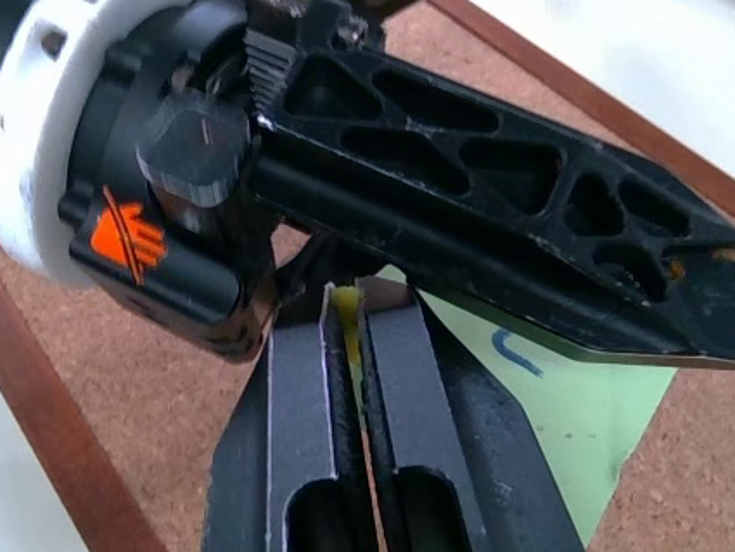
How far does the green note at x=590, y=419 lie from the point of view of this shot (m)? 0.121
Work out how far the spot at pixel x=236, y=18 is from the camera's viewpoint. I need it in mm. 98
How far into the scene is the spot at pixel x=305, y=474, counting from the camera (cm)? 6.5
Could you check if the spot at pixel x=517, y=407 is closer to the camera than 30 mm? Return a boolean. false
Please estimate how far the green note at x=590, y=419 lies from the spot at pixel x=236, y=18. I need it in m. 0.087
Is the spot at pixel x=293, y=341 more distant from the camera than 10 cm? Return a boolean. false
